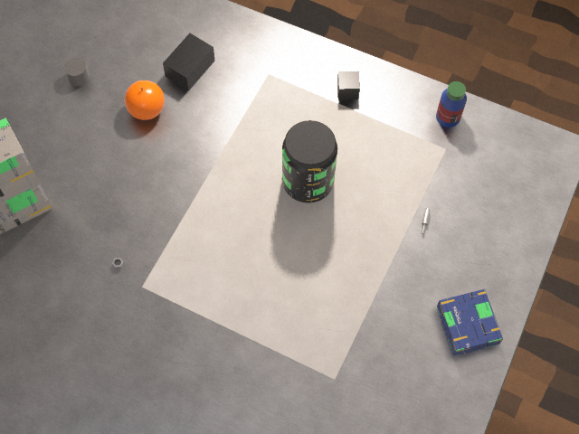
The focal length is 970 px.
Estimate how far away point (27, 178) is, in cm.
149.0
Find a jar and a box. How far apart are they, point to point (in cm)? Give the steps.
Jar: pixel (308, 161), depth ≈ 149.4 cm
Box: pixel (469, 322), depth ≈ 149.9 cm
Offset across the image ≈ 35.1 cm
Depth offset = 149.9 - 149.4 = 0.5 cm
Distance = √(offset across the image² + depth offset²) = √(35.1² + 0.5²) = 35.1 cm
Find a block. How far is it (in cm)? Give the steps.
Position in the image: (348, 85)
Edges: (348, 71), (348, 99)
Apparent size = 99 - 71 = 28 px
Actual size ≈ 4.8 cm
Distance = focal length × actual size / apparent size = 970 × 4.8 / 28 = 166.3 cm
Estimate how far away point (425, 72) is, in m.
2.727
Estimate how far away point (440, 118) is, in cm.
166.7
